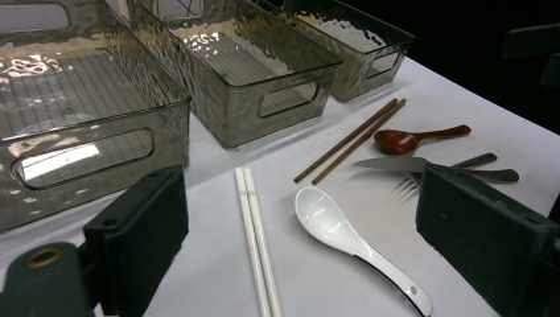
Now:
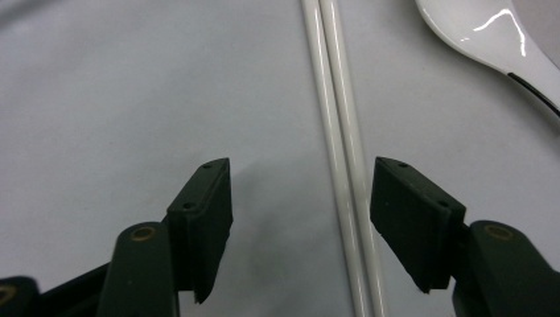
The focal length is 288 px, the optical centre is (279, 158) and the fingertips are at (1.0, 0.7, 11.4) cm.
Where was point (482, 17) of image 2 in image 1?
[333, 224]
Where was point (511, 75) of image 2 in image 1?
[356, 256]
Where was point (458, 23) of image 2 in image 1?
[321, 227]
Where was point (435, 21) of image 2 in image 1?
[308, 227]
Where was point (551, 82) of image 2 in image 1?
[377, 259]
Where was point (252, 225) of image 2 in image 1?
out of view
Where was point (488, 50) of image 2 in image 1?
[339, 242]
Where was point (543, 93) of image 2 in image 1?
[374, 265]
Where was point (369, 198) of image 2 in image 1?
out of view
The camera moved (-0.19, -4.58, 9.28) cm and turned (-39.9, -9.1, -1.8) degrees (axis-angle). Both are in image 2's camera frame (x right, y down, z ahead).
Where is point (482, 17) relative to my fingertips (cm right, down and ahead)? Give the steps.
In image 1: (333, 224)
Lens distortion: small
Without the rotation = (333, 224) rotated by (39.9, 9.1, 1.8) degrees = (393, 12)
Disparity in x = 393 - 482 = -89 px
Pixels from centre = 393 - 279 = 114 px
Depth = (focal length * move right - pixels from centre * move ahead) / disparity = (288 * (-0.19) - 114 * 9.28) / (-89) = (-54.72 - 1057.92) / (-89) = -1112.64 / (-89) = 12.5 cm
Right of the camera = (x - centre x) * depth / focal length = (482 - 279) * 12.5 / 288 = 8.8 cm
Down from the camera = (y - centre y) * depth / focal length = (17 - 158) * 12.5 / 288 = -6.1 cm
Offset = (right, down, depth) - fingertips = (8.8, -6.1, 12.5) - (1.0, 0.7, 11.4) = (7.8, -6.8, 1.1) cm
Would closing now pinch that exact spot? no
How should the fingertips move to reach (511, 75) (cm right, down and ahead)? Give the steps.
In image 1: (356, 256)
Lens distortion: small
Without the rotation = (356, 256) rotated by (39.9, 9.1, 1.8) degrees = (411, 49)
Disparity in x = 411 - 511 = -100 px
Pixels from centre = 411 - 279 = 132 px
Depth = (focal length * move right - pixels from centre * move ahead) / disparity = (288 * (-0.19) - 132 * 9.28) / (-100) = (-54.72 - 1224.96) / (-100) = -1279.68 / (-100) = 12.8 cm
Right of the camera: about 10.5 cm
Down from the camera: about -3.7 cm
Offset = (right, down, depth) - fingertips = (10.5, -3.7, 12.8) - (1.0, 0.7, 11.4) = (9.5, -4.4, 1.4) cm
Would closing now pinch that exact spot? no
